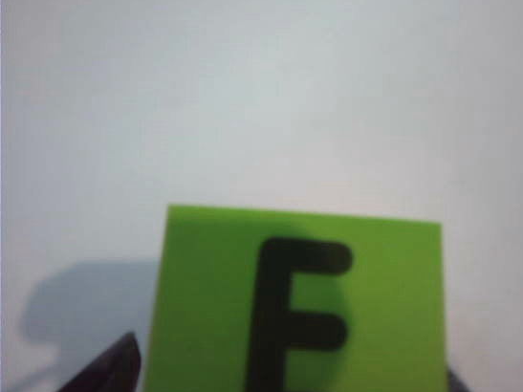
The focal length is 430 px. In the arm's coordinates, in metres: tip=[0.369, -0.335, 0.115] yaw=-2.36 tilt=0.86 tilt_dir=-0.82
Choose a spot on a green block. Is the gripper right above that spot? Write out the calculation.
Green block: at (192, 354)
Spot straight below the gripper: (271, 348)
Error right in the image ~ -0.011 m
Error up in the image ~ -0.001 m
Image right, in the arm's axes = (cos(yaw), sin(yaw)) = (cos(-2.36), sin(-2.36)) = (-0.710, -0.704)
Image up, in the arm's axes = (-sin(yaw), cos(yaw)) = (0.704, -0.710)
Move = error right * image right + error up * image up = -0.011 * (-0.710, -0.704) + (-0.001) * (0.704, -0.710) = (0.007, 0.008) m
Goal = tip + move = (0.369, -0.335) + (0.007, 0.008) = (0.376, -0.327) m
Distance to move = sqrt(0.007**2 + 0.008**2) = 0.011 m
Lined up (within 0.02 m)? 0.011 < 0.02, so yes
